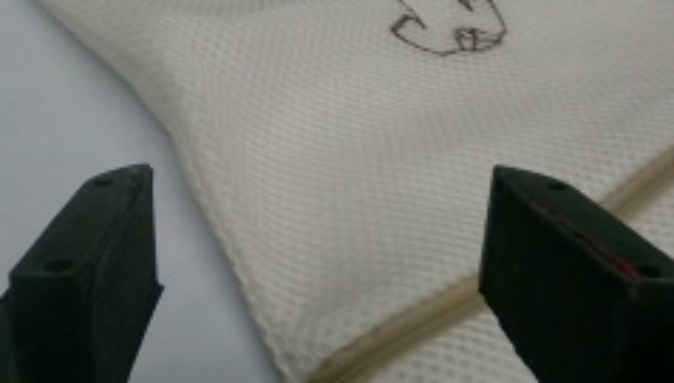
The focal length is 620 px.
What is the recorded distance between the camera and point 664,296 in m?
0.073

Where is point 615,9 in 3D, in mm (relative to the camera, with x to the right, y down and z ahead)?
(132, -87, 311)

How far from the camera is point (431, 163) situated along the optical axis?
220mm

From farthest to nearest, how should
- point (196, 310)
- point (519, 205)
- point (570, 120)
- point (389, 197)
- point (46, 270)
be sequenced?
point (570, 120) → point (389, 197) → point (196, 310) → point (519, 205) → point (46, 270)

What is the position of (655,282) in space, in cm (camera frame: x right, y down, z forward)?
(3.4, 1.0, 7.2)

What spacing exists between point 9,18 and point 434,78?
17.3 centimetres

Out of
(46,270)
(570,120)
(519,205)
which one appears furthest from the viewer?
(570,120)

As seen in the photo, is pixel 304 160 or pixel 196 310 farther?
pixel 304 160

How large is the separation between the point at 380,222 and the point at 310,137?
0.042 m

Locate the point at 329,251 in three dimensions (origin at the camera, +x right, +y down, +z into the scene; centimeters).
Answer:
(-0.3, 1.8, 18.7)

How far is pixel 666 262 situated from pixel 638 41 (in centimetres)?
25.2

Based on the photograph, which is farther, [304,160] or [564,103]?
[564,103]

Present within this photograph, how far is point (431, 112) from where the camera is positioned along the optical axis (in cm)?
23.8

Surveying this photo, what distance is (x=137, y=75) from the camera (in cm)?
21.6

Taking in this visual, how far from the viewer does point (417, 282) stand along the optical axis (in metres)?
0.185

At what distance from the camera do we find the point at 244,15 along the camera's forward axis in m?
0.247

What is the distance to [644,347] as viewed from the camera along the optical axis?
0.074 metres

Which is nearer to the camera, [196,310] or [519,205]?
[519,205]

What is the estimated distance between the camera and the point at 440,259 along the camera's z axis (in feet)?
0.630

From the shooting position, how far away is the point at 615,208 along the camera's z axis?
0.218 metres

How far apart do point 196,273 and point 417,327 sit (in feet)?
0.208

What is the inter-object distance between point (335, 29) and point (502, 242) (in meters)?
0.182

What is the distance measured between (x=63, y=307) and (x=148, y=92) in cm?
15.8
